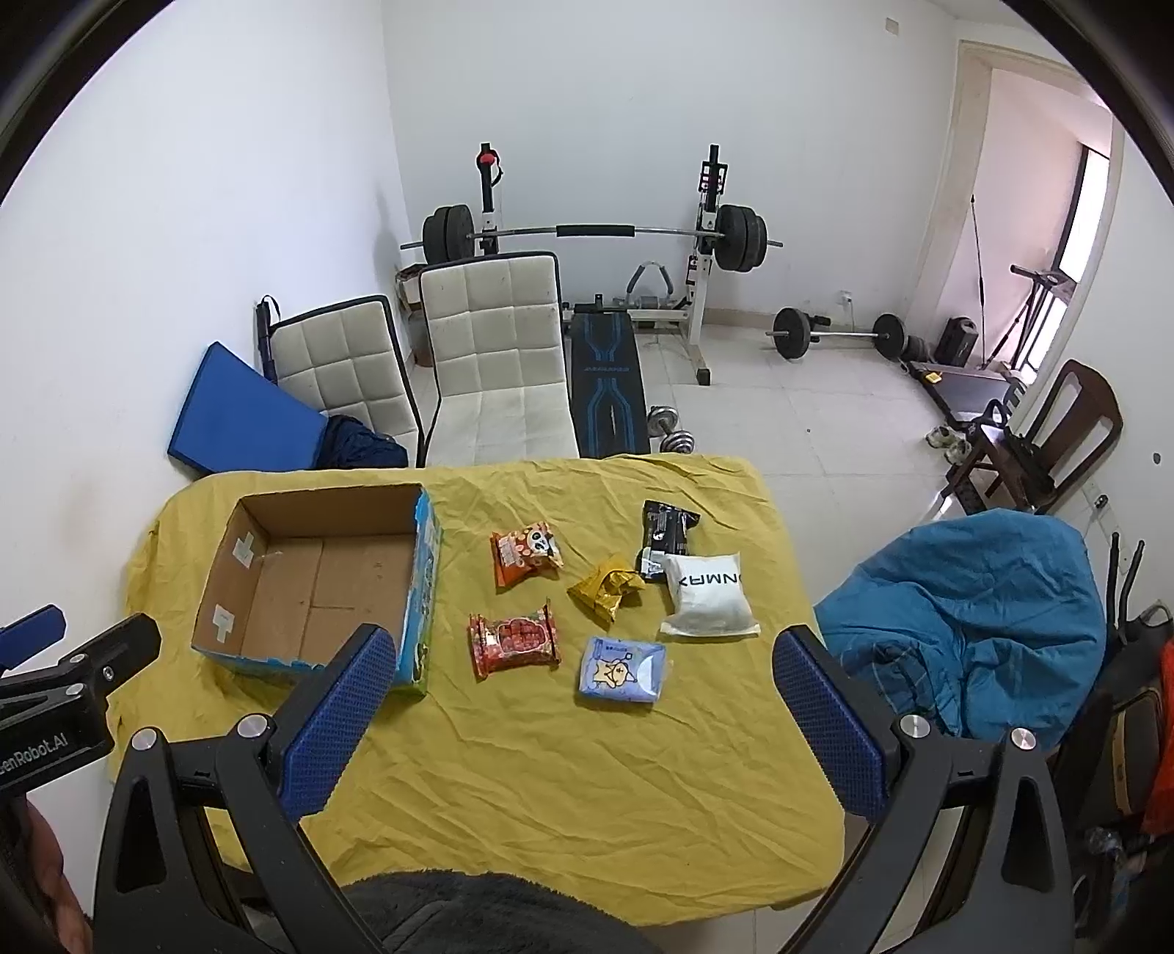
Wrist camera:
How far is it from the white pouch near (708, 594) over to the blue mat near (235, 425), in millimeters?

My estimate is 1042mm.

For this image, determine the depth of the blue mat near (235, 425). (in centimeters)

It's 81.9cm away.

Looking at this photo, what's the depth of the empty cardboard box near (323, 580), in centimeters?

It's roughly 59.1cm from the lens.

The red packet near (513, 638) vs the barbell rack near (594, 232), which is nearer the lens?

the red packet

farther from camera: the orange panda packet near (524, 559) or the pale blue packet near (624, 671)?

The orange panda packet is the more distant one.

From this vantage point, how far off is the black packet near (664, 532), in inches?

I'd estimate 24.9in.

